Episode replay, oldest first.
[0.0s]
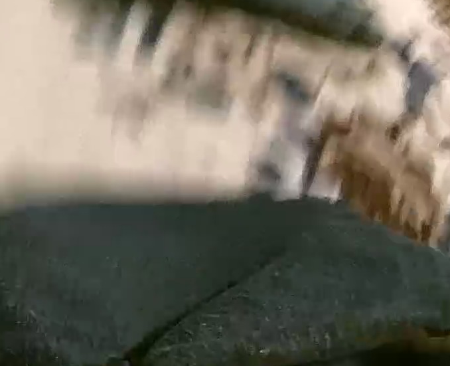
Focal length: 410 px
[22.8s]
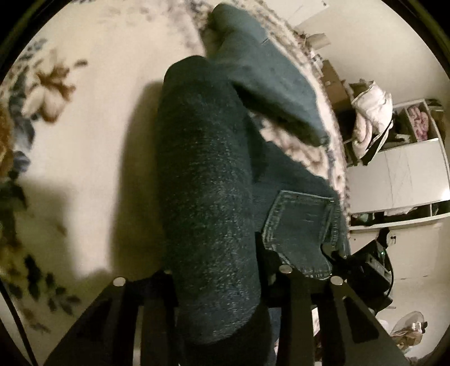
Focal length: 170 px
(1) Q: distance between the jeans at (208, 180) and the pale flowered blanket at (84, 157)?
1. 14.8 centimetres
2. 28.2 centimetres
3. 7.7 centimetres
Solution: 3.
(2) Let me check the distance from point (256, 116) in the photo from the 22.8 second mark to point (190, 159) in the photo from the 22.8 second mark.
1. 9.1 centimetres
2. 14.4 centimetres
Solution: 2.
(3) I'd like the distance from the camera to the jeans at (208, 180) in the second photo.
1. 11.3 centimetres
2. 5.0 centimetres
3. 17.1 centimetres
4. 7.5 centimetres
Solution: 4.
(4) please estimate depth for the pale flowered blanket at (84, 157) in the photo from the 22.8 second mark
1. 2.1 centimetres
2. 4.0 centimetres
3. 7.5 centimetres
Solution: 3.
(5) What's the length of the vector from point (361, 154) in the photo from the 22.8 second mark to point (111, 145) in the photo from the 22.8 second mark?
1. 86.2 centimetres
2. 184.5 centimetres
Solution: 2.
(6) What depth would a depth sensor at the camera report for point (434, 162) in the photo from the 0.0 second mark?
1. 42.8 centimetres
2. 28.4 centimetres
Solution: 1.
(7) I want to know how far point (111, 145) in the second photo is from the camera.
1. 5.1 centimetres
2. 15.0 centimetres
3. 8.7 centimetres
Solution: 3.
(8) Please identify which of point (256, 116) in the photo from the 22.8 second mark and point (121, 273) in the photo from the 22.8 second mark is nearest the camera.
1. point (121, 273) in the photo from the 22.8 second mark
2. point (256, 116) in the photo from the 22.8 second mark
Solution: 1.
